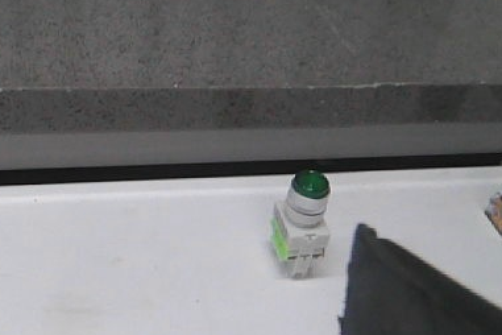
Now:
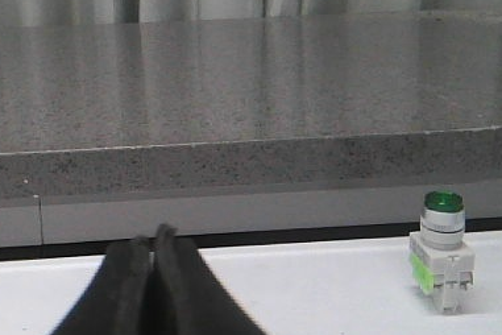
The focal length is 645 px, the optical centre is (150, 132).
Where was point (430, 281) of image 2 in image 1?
[285, 253]
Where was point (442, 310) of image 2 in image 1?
[292, 275]
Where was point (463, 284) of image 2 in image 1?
[315, 256]
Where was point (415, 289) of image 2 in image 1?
[272, 248]
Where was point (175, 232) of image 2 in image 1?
[46, 167]
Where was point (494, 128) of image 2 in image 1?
[375, 86]
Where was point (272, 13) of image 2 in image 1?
out of view
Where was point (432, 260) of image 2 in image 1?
[290, 238]
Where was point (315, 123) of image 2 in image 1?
[202, 62]
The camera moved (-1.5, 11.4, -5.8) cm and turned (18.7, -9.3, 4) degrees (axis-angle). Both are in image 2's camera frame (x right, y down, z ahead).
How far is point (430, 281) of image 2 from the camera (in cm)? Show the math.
In image 1: (285, 253)
Lens distortion: small
With the camera's turn undone = (285, 253) rotated by (-18.7, 9.3, -4) degrees = (444, 492)
Parallax in y = 492 - 281 = 211 px
Pixels from centre = 492 - 132 = 360 px
Depth = (focal length * move down - pixels from centre * move ahead) / parallax = (645 * 11.4 - 360 * (-5.8)) / 211 = (7353 - (-2088)) / 211 = 9441 / 211 = 44.7 cm
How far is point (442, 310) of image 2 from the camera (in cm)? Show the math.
In image 1: (292, 275)
Lens distortion: small
With the camera's turn undone = (292, 275) rotated by (-18.7, 9.3, -4) degrees = (458, 522)
Parallax in y = 522 - 310 = 212 px
Pixels from centre = 522 - 132 = 390 px
Depth = (focal length * move down - pixels from centre * move ahead) / parallax = (645 * 11.4 - 390 * (-5.8)) / 212 = (7353 - (-2262)) / 212 = 9615 / 212 = 45.4 cm
